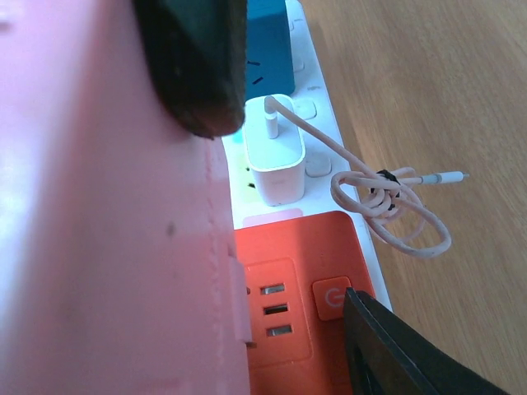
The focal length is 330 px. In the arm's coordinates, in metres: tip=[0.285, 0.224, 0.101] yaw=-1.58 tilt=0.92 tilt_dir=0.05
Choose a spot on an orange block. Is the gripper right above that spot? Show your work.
Orange block: pixel (288, 280)
Where the gripper would land: (264, 312)
Gap right in the image ≈ 0.008 m
Gap up in the image ≈ 0.010 m
Image right, in the arm's axes = (cos(yaw), sin(yaw)) = (cos(-1.58), sin(-1.58)) = (-0.009, -1.000)
Image up, in the arm's axes = (-sin(yaw), cos(yaw)) = (1.000, -0.009)
Move = gap right × image right + gap up × image up = 0.008 × (-0.009, -1.000) + 0.010 × (1.000, -0.009) = (0.010, -0.008) m
New position = tip + move = (0.285, 0.224) + (0.010, -0.008) = (0.295, 0.216) m
Distance to move = √(0.010² + (-0.008)²) = 0.013 m
Lined up (within 0.02 m)? 0.013 < 0.02, so yes
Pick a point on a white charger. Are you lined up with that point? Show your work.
White charger: pixel (276, 160)
Where the gripper would land: (264, 312)
Gap right in the image ≈ 0.004 m
Gap up in the image ≈ 0.067 m
Image right, in the arm's axes = (cos(yaw), sin(yaw)) = (cos(-1.58), sin(-1.58)) = (-0.009, -1.000)
Image up, in the arm's axes = (-sin(yaw), cos(yaw)) = (1.000, -0.009)
Move = gap right × image right + gap up × image up = 0.004 × (-0.009, -1.000) + 0.067 × (1.000, -0.009) = (0.067, -0.005) m
New position = tip + move = (0.285, 0.224) + (0.067, -0.005) = (0.352, 0.219) m
Distance to move = √(0.067² + (-0.005)²) = 0.067 m
Lined up (within 0.02 m)? 0.067 ≥ 0.02, so no
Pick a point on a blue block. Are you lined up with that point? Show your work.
Blue block: pixel (268, 33)
Where the gripper would land: (264, 312)
Gap right in the image ≈ 0.001 m
Gap up in the image ≈ 0.141 m
Image right, in the arm's axes = (cos(yaw), sin(yaw)) = (cos(-1.58), sin(-1.58)) = (-0.009, -1.000)
Image up, in the arm's axes = (-sin(yaw), cos(yaw)) = (1.000, -0.009)
Move = gap right × image right + gap up × image up = 0.001 × (-0.009, -1.000) + 0.141 × (1.000, -0.009) = (0.141, -0.002) m
New position = tip + move = (0.285, 0.224) + (0.141, -0.002) = (0.426, 0.222) m
Distance to move = √(0.141² + (-0.002)²) = 0.141 m
Lined up (within 0.02 m)? 0.141 ≥ 0.02, so no
